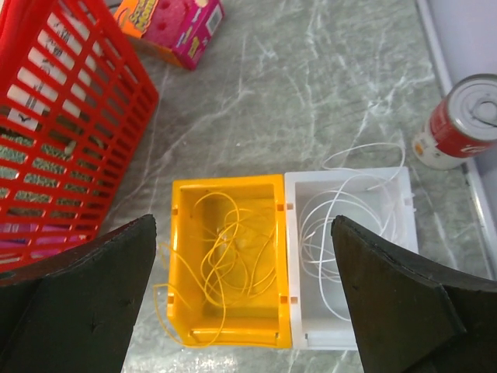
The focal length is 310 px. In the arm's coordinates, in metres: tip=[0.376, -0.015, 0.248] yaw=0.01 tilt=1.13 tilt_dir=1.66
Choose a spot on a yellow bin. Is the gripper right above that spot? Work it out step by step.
Yellow bin: pixel (242, 272)
Going straight down, the gripper lands at: (277, 243)
Gap right in the image ≈ -0.051 m
Gap up in the image ≈ -0.030 m
Image right, in the arm's axes = (cos(yaw), sin(yaw)) = (cos(0.01), sin(0.01)) = (1.000, 0.010)
Image up, in the arm's axes = (-sin(yaw), cos(yaw)) = (-0.010, 1.000)
Move = gap right × image right + gap up × image up = -0.051 × (1.000, 0.010) + (-0.030) × (-0.010, 1.000) = (-0.051, -0.031) m
Target = tip + move = (0.376, -0.015) + (-0.051, -0.031) = (0.325, -0.046) m
Distance to move = √((-0.051)² + (-0.031)²) = 0.060 m
Lined up (within 0.02 m)? 0.060 ≥ 0.02, so no
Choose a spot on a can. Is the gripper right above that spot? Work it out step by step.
Can: pixel (460, 130)
Going straight down, the gripper lands at: (277, 243)
Gap right in the image ≈ 0.171 m
Gap up in the image ≈ 0.099 m
Image right, in the arm's axes = (cos(yaw), sin(yaw)) = (cos(0.01), sin(0.01)) = (1.000, 0.010)
Image up, in the arm's axes = (-sin(yaw), cos(yaw)) = (-0.010, 1.000)
Move = gap right × image right + gap up × image up = 0.171 × (1.000, 0.010) + 0.099 × (-0.010, 1.000) = (0.170, 0.101) m
Target = tip + move = (0.376, -0.015) + (0.170, 0.101) = (0.546, 0.086) m
Distance to move = √(0.170² + 0.101²) = 0.198 m
Lined up (within 0.02 m)? 0.198 ≥ 0.02, so no
